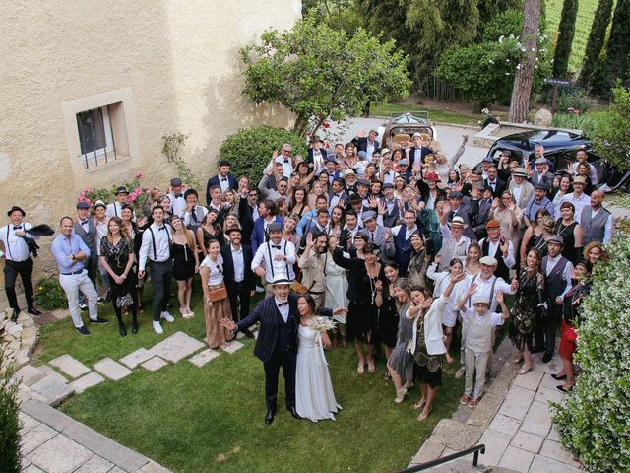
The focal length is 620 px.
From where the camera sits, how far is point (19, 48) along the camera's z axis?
31.0ft

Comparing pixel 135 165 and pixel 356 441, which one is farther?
pixel 135 165

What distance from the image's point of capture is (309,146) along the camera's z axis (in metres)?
14.3

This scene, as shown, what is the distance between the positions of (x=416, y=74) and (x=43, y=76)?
21.2 m

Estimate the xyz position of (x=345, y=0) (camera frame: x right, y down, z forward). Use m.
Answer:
(1.48, -11.60, 30.62)

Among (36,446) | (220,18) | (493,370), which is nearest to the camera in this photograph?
(36,446)

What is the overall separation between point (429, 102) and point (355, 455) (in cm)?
2396

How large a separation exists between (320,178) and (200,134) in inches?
143

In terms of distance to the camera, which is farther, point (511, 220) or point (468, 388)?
point (511, 220)

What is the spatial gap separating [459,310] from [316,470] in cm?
286

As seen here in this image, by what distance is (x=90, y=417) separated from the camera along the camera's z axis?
7.71 metres

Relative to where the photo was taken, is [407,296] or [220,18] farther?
[220,18]

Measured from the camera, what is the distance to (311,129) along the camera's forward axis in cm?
1562

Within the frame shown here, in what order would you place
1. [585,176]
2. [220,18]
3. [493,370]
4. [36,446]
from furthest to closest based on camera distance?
[220,18], [585,176], [493,370], [36,446]

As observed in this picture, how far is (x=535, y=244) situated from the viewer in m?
9.36

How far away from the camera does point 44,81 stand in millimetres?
9891

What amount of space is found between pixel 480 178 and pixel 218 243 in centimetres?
486

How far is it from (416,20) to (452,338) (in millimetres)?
19953

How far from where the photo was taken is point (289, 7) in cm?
1488

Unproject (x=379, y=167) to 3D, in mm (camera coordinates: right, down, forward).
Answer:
(1296, -1395, 12508)

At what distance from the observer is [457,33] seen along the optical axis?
26.5m

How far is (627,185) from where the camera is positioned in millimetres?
13695

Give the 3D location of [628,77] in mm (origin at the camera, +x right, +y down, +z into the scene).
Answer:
(13413, -6801, 26625)
